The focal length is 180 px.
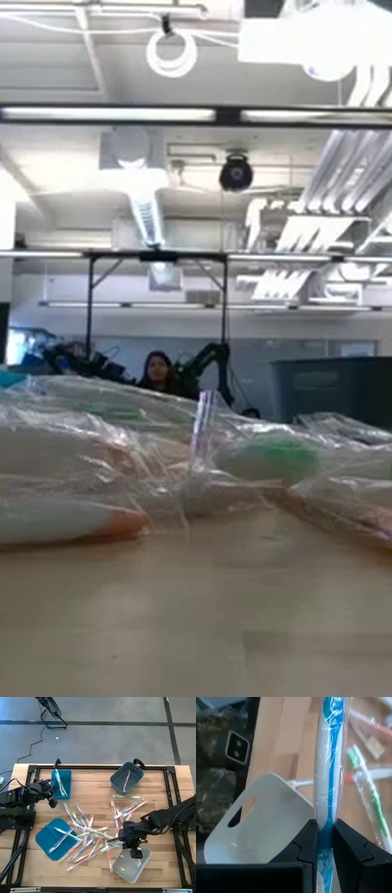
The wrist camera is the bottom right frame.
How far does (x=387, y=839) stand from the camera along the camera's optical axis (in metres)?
0.206

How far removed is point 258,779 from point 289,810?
0.085m

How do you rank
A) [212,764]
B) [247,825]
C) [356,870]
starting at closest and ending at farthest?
[356,870]
[247,825]
[212,764]

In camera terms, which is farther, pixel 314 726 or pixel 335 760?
pixel 314 726

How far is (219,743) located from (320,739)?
0.247 metres

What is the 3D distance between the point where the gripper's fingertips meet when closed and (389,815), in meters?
0.152

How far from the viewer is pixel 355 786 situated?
23.5 centimetres

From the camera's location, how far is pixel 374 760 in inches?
9.15

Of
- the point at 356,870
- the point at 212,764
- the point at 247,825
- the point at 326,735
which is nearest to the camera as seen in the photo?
the point at 356,870

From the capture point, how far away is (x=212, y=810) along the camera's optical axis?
1.595ft

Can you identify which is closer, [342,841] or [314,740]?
[342,841]

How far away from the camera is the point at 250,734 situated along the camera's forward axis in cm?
33.1

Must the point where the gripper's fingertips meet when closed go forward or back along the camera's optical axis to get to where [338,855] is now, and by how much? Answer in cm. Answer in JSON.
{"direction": "back", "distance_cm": 2.6}

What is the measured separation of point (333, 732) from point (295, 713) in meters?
0.242

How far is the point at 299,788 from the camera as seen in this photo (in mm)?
275

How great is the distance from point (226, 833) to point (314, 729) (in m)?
0.204

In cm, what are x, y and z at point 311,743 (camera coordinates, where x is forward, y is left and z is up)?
(28.2, -2.9, 8.4)

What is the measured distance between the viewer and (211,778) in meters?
0.508

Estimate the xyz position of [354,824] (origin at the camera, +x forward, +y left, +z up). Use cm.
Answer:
(23.3, -8.2, -4.0)

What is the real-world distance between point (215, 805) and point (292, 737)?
0.304m

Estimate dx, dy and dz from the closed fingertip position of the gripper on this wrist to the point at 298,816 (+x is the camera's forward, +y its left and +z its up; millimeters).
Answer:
(160, 14, -15)

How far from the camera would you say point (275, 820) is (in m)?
0.283

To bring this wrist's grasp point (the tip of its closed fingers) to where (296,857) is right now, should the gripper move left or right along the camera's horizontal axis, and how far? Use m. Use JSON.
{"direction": "left", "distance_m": 0.019}

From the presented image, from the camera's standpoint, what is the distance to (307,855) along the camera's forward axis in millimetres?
63

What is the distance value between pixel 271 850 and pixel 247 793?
11.2 centimetres

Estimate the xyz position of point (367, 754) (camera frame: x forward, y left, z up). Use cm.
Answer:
(23.8, -10.2, 5.6)
